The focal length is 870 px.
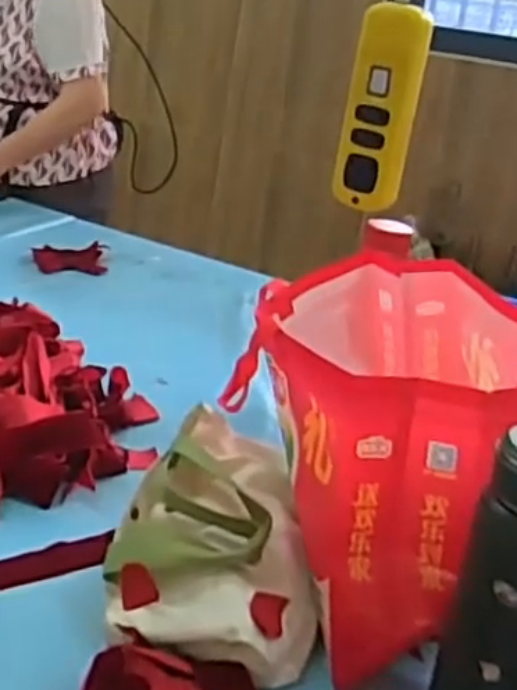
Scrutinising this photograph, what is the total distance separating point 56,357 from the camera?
3.617 ft

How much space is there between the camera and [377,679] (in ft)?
2.41

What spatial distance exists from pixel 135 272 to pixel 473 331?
738 mm

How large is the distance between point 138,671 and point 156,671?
1.6 cm

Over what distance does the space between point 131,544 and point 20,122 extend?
1212 mm

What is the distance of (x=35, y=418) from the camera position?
2.956 ft

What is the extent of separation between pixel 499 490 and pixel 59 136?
53.83 inches

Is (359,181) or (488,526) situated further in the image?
(359,181)

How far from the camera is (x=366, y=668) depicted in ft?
2.33

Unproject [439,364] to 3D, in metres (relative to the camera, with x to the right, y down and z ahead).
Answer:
(0.196, 0.016, 0.989)

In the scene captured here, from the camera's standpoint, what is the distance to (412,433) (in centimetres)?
69.7

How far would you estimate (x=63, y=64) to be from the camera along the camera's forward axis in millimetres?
1633

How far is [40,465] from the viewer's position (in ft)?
2.87

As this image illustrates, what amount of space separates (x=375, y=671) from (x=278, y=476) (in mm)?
183

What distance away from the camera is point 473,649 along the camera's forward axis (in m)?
0.65

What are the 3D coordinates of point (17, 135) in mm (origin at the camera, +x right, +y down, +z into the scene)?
(-499, -436, 1717)

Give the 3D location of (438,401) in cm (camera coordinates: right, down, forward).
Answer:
(13.3, 3.9, 68.1)

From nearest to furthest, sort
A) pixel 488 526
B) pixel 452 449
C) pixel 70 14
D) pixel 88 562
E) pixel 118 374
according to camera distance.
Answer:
pixel 488 526 < pixel 452 449 < pixel 88 562 < pixel 118 374 < pixel 70 14

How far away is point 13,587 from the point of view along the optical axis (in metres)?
0.76

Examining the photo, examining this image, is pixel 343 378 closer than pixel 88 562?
Yes

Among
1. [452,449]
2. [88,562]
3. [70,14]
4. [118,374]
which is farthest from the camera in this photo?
[70,14]

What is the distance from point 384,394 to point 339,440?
0.05 meters

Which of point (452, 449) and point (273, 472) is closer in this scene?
point (452, 449)
